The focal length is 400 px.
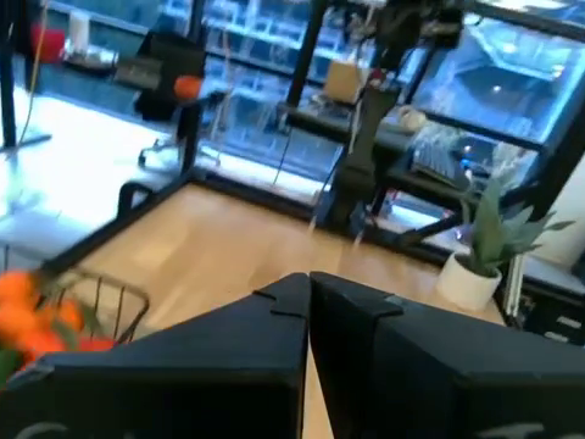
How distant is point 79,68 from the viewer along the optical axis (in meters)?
1.807

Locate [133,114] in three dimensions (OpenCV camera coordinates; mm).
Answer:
(-1234, -816, 2996)

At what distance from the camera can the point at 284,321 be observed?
68mm

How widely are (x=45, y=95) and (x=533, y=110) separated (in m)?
3.529

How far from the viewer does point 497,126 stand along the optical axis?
2626mm

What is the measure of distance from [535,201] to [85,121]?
10.301 ft

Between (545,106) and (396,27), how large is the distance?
96.85 inches

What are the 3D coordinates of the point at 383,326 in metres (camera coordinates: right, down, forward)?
(0.016, 0.019, 0.070)

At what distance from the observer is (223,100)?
2.233 meters

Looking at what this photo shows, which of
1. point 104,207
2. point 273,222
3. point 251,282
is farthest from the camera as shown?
point 104,207

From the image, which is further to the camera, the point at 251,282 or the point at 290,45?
the point at 290,45

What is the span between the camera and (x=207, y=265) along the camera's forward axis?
64.5 centimetres

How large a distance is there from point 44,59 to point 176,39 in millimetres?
639

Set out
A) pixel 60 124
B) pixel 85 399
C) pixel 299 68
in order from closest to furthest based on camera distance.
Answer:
pixel 85 399
pixel 299 68
pixel 60 124

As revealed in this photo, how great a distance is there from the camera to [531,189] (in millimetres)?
753

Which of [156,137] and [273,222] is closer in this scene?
[273,222]

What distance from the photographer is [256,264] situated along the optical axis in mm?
681

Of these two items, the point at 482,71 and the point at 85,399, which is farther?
the point at 482,71

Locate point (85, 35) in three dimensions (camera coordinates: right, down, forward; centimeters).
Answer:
(-111.9, -99.3, 207.2)

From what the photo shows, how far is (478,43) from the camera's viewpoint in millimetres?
2471

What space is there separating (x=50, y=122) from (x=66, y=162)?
64.6 cm

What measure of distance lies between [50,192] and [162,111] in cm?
77.5

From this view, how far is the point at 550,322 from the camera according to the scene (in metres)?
0.829
